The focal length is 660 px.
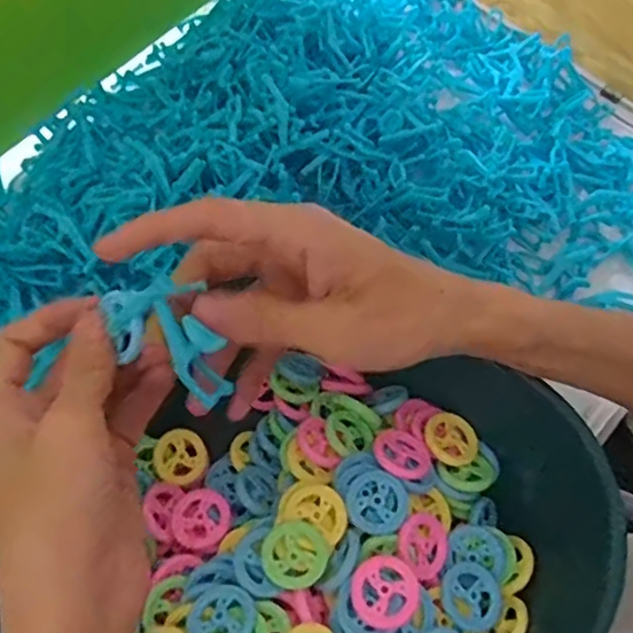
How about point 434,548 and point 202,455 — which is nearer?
point 434,548

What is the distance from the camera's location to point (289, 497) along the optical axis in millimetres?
324

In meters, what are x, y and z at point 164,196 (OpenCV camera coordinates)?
(-0.091, -0.072, 0.398)

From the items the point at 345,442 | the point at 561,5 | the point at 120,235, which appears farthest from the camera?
the point at 561,5

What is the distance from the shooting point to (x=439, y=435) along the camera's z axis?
353 mm

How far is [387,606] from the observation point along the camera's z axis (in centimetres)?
29.4

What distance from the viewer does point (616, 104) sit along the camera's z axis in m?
0.499

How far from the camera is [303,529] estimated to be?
0.309 m

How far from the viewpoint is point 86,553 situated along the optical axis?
0.731ft

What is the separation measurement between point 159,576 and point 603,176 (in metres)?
0.383

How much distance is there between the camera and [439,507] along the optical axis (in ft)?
1.127

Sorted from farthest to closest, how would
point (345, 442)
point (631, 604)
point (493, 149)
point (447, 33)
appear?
point (447, 33) → point (493, 149) → point (631, 604) → point (345, 442)

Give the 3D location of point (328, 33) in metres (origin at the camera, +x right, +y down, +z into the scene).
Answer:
(0.008, -0.197, 0.454)

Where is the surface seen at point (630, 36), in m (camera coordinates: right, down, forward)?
(0.570, -0.509, 1.169)

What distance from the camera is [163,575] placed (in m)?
0.325

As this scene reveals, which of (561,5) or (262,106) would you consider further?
(561,5)

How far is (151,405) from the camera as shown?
11.23 inches

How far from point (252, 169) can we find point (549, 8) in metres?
1.058

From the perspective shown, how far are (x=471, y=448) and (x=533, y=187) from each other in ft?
0.640

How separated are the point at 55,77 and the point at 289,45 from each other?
0.174 metres

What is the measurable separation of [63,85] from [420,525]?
15.21 inches

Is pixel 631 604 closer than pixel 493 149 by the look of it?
Yes

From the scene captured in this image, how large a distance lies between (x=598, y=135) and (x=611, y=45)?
84.3cm
